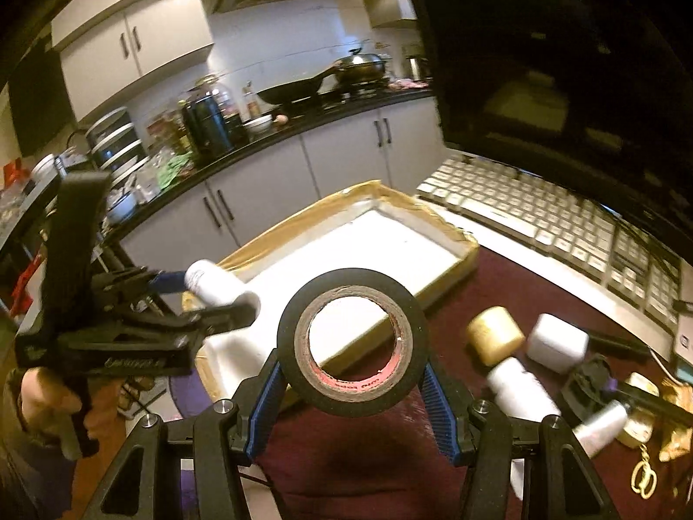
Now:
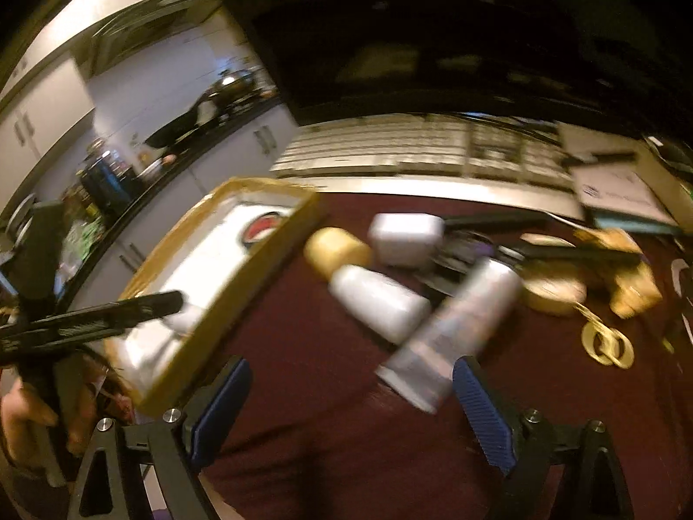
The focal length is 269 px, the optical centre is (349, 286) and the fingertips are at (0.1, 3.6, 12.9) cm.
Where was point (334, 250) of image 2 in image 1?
[504, 342]
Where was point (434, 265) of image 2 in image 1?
[572, 381]
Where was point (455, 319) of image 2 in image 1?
[579, 441]
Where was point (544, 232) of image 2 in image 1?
[643, 369]
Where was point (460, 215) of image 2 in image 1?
[595, 331]
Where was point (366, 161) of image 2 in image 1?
[523, 228]
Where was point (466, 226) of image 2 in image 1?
[596, 344]
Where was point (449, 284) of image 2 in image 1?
[577, 404]
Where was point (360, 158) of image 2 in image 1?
[517, 222]
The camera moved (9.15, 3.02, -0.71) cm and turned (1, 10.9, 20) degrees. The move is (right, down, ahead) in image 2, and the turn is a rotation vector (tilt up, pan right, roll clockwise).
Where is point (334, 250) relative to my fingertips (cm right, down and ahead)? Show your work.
In image 1: (504, 342)
Lens distortion: too large to triangulate
Depth by eye ≈ 19.1 cm
Right of the camera = (x − centre x) × depth / focal length = (334 − 349) × 19.1 / 269 = -1.1 cm
Down from the camera = (y − centre y) × depth / focal length = (250 − 286) × 19.1 / 269 = -2.6 cm
Offset = (right, down, depth) − fingertips = (-1.1, -2.6, 19.1) − (0.1, 3.6, 12.9) = (-1.2, -6.2, 6.2) cm
Between the fingers? no
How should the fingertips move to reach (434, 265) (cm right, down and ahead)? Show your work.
In image 1: (572, 381)
Lens distortion: too large to triangulate
Depth by eye ≈ 16.8 cm
Right of the camera ≈ 5.5 cm
Down from the camera ≈ -1.4 cm
Offset = (right, down, depth) − fingertips = (5.5, -1.4, 16.8) − (0.1, 3.6, 12.9) = (5.4, -5.0, 3.9) cm
Between the fingers? no
